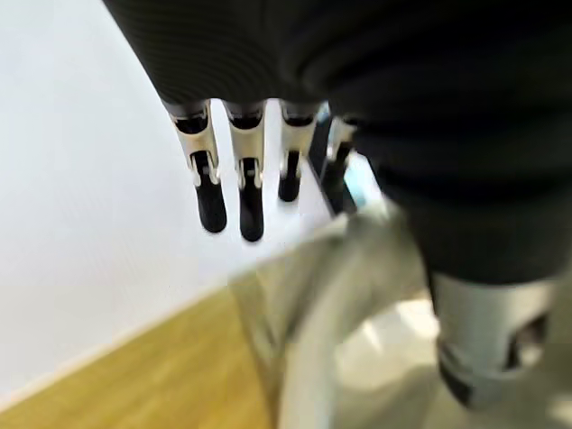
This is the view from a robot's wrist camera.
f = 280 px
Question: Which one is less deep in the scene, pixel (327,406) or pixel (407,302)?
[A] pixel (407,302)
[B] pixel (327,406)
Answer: [B] pixel (327,406)

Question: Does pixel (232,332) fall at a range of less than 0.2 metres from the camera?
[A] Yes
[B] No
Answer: [A] Yes

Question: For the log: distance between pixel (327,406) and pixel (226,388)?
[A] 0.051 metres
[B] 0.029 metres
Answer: [B] 0.029 metres

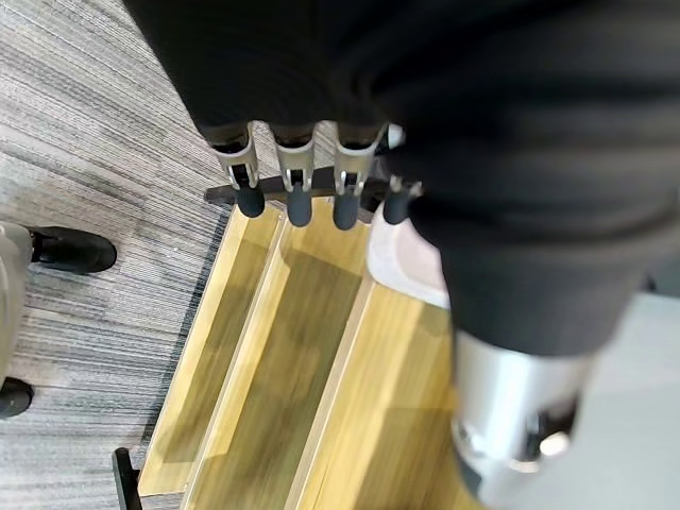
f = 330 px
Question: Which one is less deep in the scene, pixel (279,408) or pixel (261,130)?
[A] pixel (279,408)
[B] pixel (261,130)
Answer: [A] pixel (279,408)

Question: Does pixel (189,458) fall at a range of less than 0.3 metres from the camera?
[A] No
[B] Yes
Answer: [A] No

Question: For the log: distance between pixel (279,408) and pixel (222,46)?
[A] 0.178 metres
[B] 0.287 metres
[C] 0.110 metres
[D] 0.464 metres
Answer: [D] 0.464 metres

